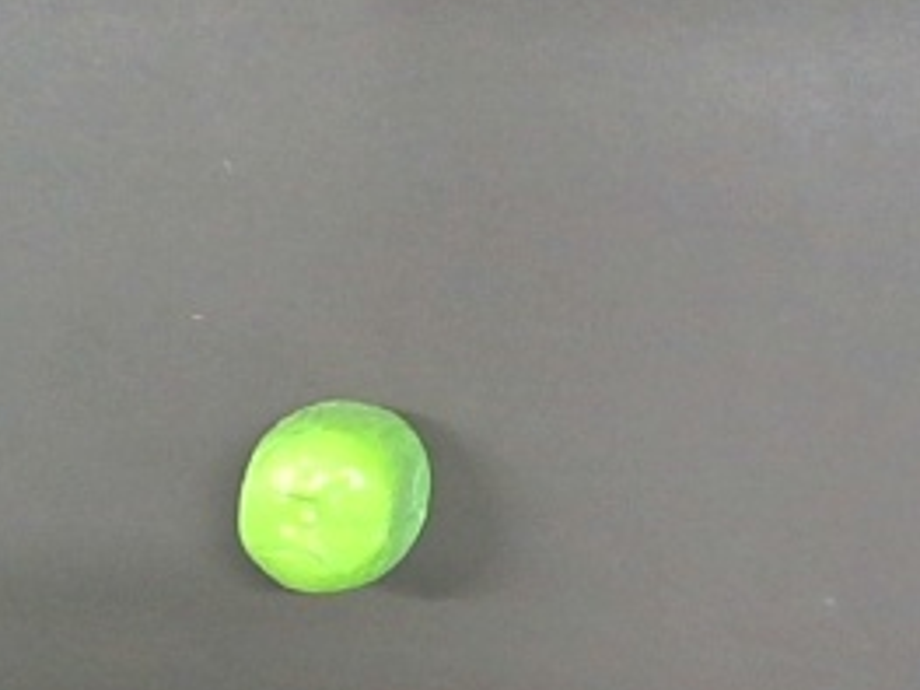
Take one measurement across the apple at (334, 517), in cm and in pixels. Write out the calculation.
Actual span: about 7.7 cm
Endpoints: (334, 401), (334, 593)
Span in pixels = 593 - 401 = 192 px
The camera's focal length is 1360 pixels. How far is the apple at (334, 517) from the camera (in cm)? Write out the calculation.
Distance from the camera = focal length * actual span / span in pixels = 1360 * 7.7 / 192 = 54.5 cm
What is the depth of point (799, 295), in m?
0.558
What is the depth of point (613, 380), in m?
0.566
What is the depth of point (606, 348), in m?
0.563
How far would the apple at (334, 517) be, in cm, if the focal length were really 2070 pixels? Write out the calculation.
Distance from the camera = focal length * actual span / span in pixels = 2070 * 7.7 / 192 = 83.0 cm
